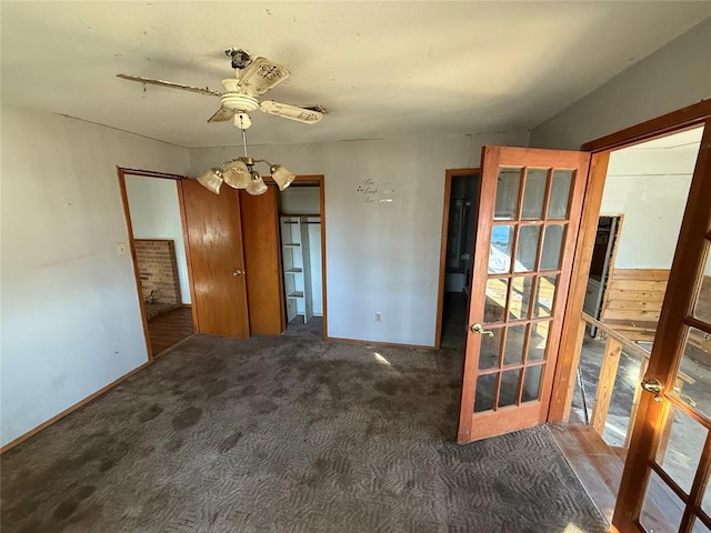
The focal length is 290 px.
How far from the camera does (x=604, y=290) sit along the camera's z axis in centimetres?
388

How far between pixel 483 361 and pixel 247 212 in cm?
303

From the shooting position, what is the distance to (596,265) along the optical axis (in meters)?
4.27

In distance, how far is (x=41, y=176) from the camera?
2154 mm

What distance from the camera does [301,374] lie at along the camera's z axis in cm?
290

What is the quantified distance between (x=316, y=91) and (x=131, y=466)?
8.85 ft

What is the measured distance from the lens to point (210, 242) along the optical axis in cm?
355

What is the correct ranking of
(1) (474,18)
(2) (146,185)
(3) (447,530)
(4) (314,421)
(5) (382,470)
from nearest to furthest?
(1) (474,18), (3) (447,530), (5) (382,470), (4) (314,421), (2) (146,185)

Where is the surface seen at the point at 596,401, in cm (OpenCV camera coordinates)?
(215, 121, 255)

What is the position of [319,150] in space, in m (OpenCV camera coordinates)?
(-0.41, -1.30, 3.21)

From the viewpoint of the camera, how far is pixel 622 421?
9.80 ft

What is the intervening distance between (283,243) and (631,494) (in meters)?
3.88

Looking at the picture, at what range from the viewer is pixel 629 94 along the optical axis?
1.50m

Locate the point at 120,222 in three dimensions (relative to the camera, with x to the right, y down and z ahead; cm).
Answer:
(-228, -42, 277)

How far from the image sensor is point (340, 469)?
6.04 ft

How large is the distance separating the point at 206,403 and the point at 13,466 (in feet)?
3.70

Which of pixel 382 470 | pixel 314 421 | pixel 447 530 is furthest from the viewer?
pixel 314 421

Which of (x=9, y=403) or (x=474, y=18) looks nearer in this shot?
(x=474, y=18)

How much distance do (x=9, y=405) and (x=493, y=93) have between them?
13.0ft

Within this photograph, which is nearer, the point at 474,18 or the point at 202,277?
the point at 474,18

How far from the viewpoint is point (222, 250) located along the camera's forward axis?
3543 millimetres

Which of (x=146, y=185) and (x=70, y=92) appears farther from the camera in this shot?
(x=146, y=185)

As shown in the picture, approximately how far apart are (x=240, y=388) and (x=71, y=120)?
8.71 feet
